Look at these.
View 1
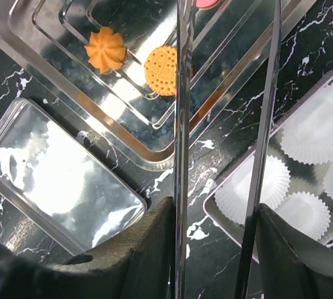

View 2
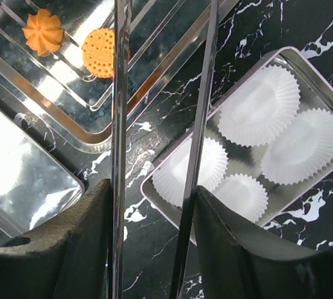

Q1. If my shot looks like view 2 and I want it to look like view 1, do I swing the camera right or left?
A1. Left

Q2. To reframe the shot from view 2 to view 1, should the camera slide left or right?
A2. Left

